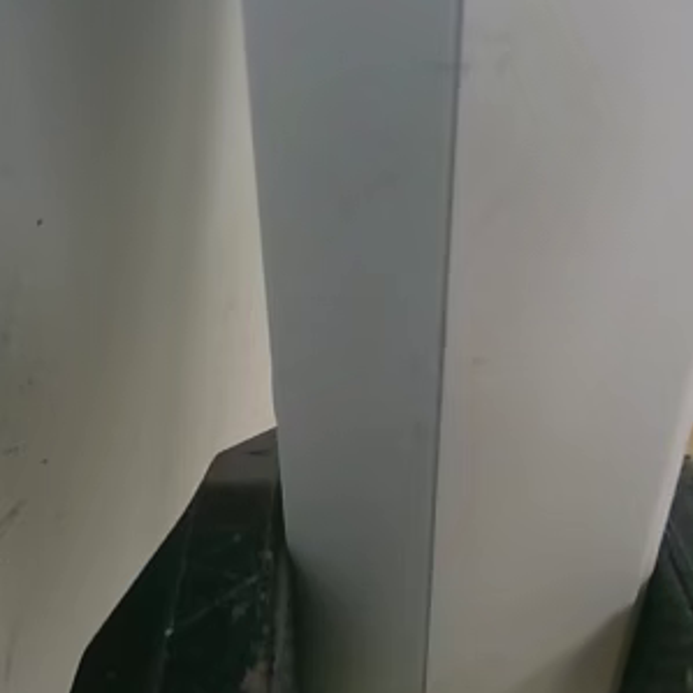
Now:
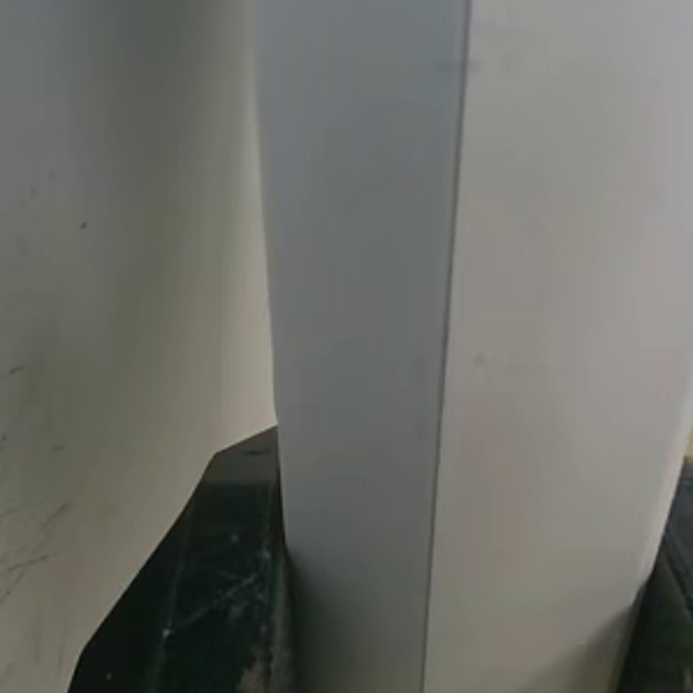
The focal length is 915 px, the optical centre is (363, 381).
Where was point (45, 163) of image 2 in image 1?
[0, 157]
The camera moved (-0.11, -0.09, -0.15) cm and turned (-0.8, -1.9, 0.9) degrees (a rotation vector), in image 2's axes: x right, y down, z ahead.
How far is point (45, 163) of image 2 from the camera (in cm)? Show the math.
In image 1: (0, 157)
Lens distortion: small
Without the rotation = (0, 157) rotated by (0.8, 1.9, -0.9) degrees = (30, 152)
Disparity in x = 30 - 45 = -15 px
Pixels from centre = 30 - 363 = -333 px
Depth = (focal length * move right - pixels from centre * move ahead) / disparity = (915 * (-0.11) - (-333) * (-0.15)) / (-15) = (-100.65 - 49.95) / (-15) = -150.6 / (-15) = 10.0 cm
